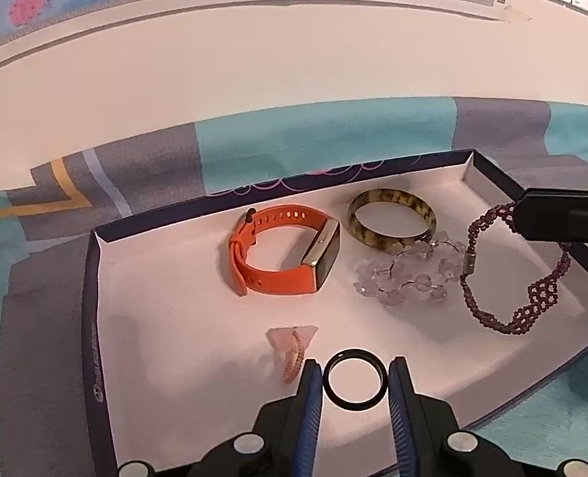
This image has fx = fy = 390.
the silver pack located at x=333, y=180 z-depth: not visible
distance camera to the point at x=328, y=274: 23 centimeters
